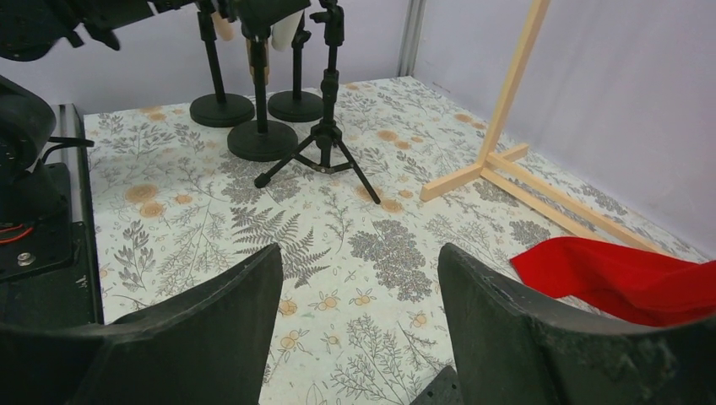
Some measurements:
Please report the left/right offset of the stand at 327,134 from the gripper. No need to be exact. Reply in plain English.
=> The lateral move that lines the hand up with the stand at 327,134 is 4 centimetres left.
Would the stand at 327,134 remain out ahead of the end effector after it moves 40 centimetres forward? Return a boolean.
=> False
